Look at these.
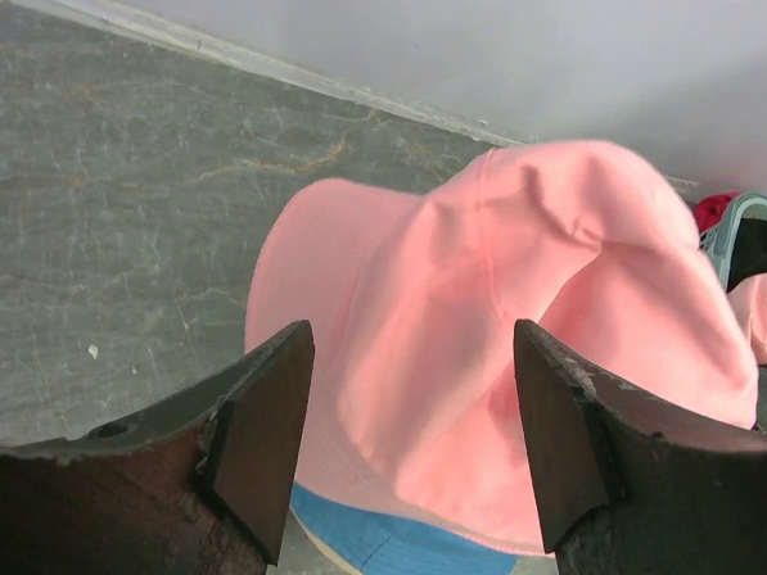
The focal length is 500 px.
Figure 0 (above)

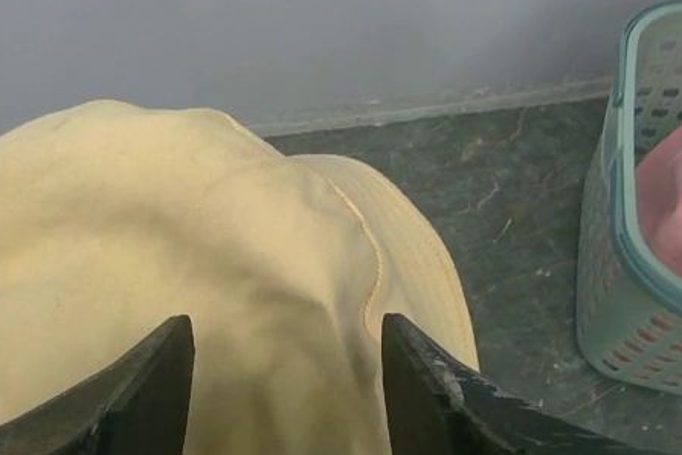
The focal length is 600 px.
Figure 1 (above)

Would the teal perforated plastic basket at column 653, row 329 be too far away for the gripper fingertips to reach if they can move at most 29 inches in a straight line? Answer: No
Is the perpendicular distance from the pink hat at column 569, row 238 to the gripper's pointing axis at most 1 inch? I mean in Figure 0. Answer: No
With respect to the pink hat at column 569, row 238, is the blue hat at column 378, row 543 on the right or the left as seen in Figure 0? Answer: left
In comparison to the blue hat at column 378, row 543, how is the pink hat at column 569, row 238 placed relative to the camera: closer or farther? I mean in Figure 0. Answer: closer
